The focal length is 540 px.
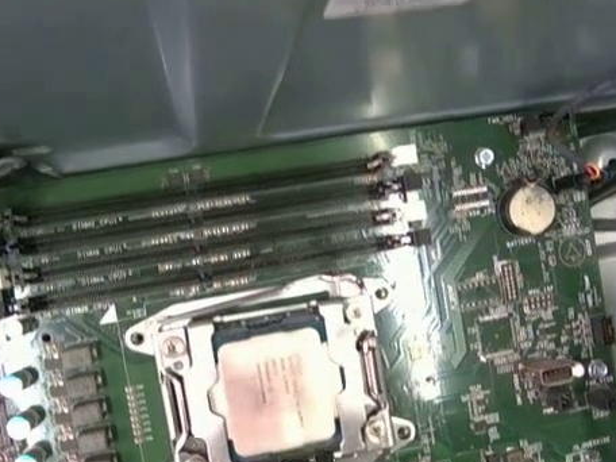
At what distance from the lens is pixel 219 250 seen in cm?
19.9

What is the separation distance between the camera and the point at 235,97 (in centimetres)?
15.0

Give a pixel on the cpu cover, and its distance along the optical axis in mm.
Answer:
[169,377], 190 mm

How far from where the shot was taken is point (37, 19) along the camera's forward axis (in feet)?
0.301

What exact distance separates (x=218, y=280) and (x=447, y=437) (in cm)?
11.1

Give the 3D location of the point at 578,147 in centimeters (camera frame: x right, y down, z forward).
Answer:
(11.2, -3.4, 23.0)

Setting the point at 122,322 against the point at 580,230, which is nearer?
the point at 122,322

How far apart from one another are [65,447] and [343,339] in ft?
0.360

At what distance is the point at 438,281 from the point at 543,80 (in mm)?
81

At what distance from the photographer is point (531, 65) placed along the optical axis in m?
0.170

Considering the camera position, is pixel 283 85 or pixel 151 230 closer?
pixel 283 85

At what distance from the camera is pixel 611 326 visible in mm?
224

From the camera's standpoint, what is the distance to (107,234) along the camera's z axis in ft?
0.629

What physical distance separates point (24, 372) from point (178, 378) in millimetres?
55

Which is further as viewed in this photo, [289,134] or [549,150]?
[549,150]

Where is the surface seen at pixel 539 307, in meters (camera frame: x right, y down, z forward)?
(0.095, 0.032, 0.224)

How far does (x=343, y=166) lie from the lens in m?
0.209

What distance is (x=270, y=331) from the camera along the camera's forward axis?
19.6cm
